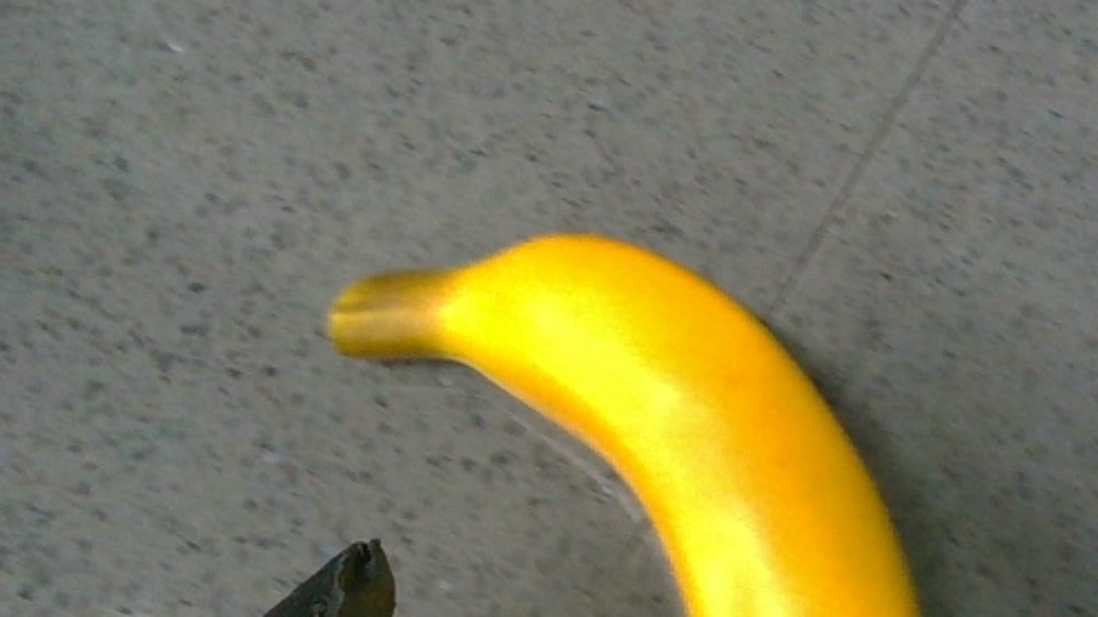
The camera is 0.168 m above the floor.
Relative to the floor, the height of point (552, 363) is 0.028 m.
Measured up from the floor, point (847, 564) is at 0.036 m.
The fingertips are 0.066 m off the floor.
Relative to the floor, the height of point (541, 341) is 0.028 m.
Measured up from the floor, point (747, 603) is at 0.035 m.
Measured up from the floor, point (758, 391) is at 0.034 m.
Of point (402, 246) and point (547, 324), point (547, 324) is higher.
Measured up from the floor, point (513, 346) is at 0.025 m.
